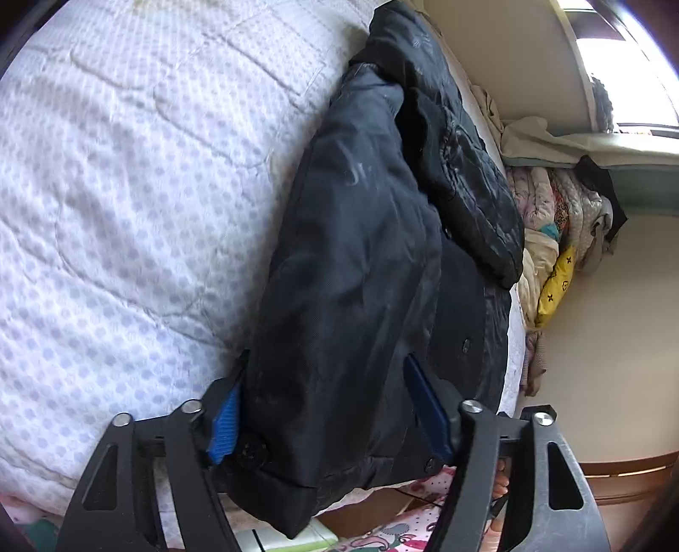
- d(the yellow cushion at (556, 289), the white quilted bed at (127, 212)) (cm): 114.1
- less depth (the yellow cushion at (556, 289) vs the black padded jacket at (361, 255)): black padded jacket
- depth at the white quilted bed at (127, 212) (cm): 7.3
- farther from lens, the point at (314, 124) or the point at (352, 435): point at (314, 124)
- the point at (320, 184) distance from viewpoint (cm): 10.2
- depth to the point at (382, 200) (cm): 11.8
